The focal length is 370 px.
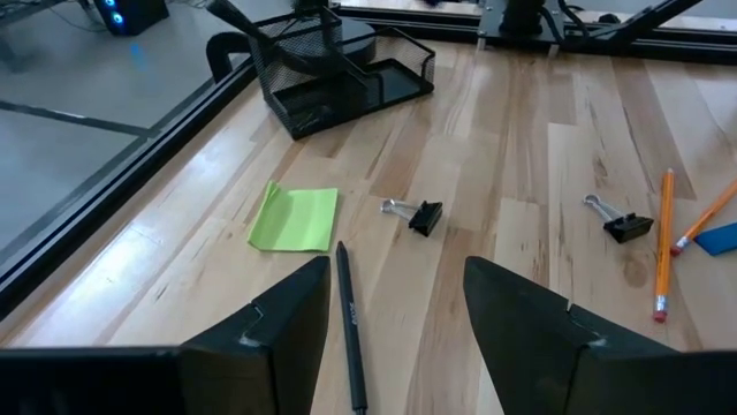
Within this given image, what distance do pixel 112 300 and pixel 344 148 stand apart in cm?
26.6

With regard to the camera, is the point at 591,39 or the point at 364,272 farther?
the point at 591,39

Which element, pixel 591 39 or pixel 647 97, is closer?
pixel 647 97

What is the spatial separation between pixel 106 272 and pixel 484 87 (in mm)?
487

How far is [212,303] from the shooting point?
29.9 cm

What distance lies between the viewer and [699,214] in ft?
1.112

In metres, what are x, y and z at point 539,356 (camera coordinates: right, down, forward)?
(0.032, 0.027, 0.069)

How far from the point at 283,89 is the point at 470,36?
0.331 metres

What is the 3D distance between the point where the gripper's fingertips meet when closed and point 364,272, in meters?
0.207

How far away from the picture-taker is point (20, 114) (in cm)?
225.2

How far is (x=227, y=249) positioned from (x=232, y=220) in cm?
3.6

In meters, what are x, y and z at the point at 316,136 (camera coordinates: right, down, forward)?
(-0.066, -0.089, 0.450)

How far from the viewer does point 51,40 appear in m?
3.025

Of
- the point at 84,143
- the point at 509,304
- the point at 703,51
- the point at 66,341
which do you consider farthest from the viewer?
the point at 84,143

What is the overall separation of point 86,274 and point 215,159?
0.557ft

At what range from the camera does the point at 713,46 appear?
52.9cm

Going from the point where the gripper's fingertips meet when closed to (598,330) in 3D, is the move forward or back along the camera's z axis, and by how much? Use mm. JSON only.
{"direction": "back", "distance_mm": 46}

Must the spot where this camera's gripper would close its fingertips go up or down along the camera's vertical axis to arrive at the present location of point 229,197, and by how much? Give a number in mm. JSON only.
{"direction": "up", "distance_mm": 32}

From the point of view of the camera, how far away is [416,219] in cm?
34.0

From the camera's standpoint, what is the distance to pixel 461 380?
25.1 cm

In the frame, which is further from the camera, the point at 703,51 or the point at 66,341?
the point at 703,51

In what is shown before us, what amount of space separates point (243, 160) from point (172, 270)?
15.1 centimetres

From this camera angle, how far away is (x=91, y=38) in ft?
9.937

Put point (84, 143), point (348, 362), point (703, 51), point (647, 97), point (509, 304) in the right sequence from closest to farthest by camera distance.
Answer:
point (509, 304) → point (348, 362) → point (647, 97) → point (703, 51) → point (84, 143)

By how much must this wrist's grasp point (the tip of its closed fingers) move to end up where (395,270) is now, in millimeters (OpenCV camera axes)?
(11, 31, 204)

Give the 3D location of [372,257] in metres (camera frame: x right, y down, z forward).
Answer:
(0.001, 0.041, 0.323)

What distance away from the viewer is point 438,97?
500mm
